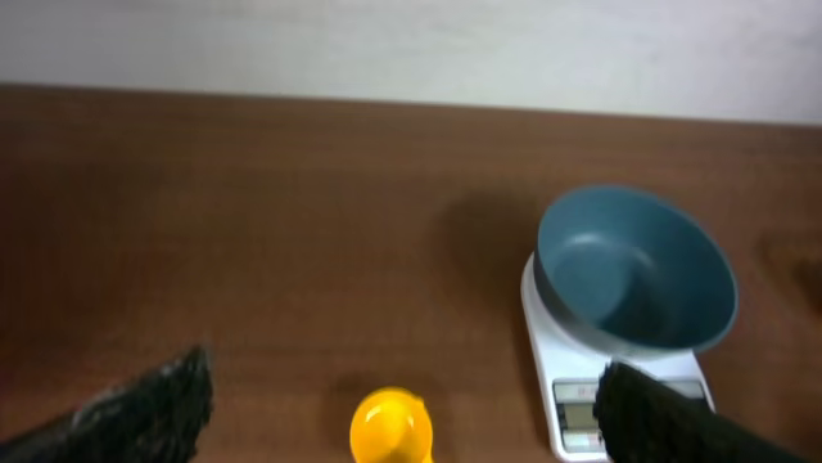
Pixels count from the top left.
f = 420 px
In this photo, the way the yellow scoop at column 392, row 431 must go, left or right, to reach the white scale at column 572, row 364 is right.
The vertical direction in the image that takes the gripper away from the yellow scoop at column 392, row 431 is up.
